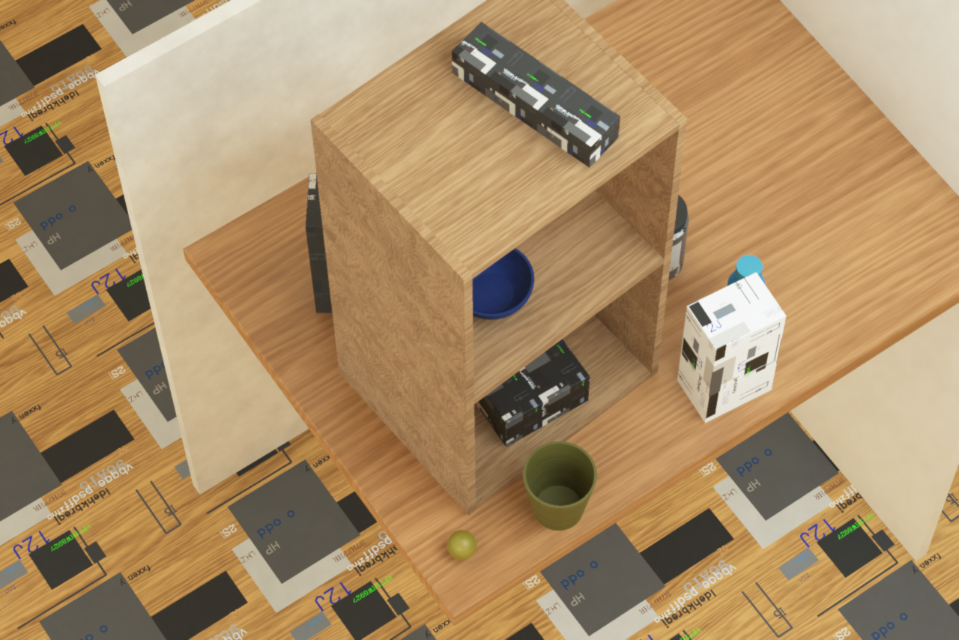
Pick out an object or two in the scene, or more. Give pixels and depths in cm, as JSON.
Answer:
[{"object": "cup", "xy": [559, 483], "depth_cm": 297.7}, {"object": "box", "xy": [730, 347], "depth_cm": 287.9}]

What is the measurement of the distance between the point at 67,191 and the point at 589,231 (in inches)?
63.29

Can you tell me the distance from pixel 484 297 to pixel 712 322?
27.2 centimetres

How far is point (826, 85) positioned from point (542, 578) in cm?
99.4

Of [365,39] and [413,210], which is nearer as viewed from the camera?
[413,210]

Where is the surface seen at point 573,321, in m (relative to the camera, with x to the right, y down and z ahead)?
(0.100, 0.002, 2.774)

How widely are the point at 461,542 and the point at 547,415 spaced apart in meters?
0.19

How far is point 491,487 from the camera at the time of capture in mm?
2973

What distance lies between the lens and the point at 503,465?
9.797 ft

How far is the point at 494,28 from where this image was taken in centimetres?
263.5

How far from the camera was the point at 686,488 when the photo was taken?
396.2 centimetres

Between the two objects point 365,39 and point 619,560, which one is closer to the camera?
point 365,39

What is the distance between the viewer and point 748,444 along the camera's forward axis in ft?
13.12

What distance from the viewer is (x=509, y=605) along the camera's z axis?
12.701ft

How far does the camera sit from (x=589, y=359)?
305.2 cm

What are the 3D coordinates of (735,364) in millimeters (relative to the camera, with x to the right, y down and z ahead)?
(288, 50, 2926)

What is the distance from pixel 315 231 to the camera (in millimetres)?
2929

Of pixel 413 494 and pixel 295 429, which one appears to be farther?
pixel 295 429
